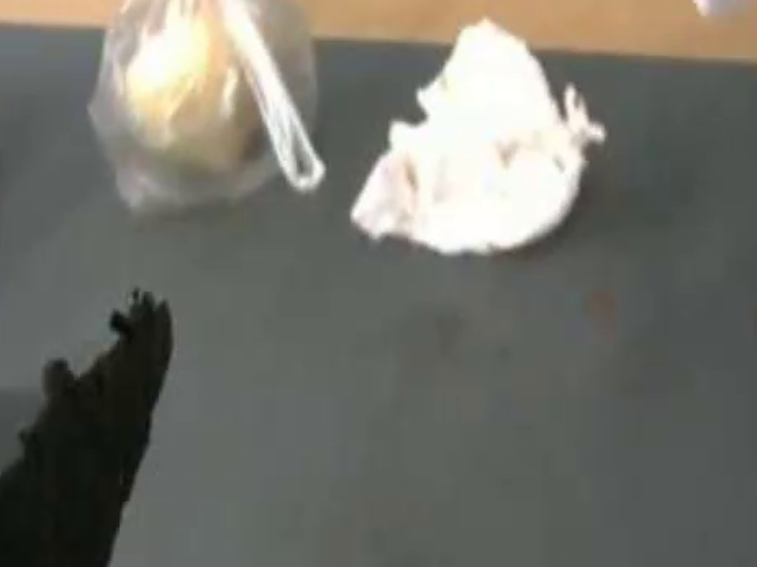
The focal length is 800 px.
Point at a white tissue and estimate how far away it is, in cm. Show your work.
Position in the image: (480, 177)
Endpoints: (423, 121), (558, 224)
Apparent span = √((558 - 423)² + (224 - 121)²) = 170 px
Real span ≈ 7.9 cm
Depth = focal length · real span / apparent span = 800 · 7.9 / 170 = 37.2 cm
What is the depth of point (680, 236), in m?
0.352
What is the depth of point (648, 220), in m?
0.361
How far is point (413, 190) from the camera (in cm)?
37.5
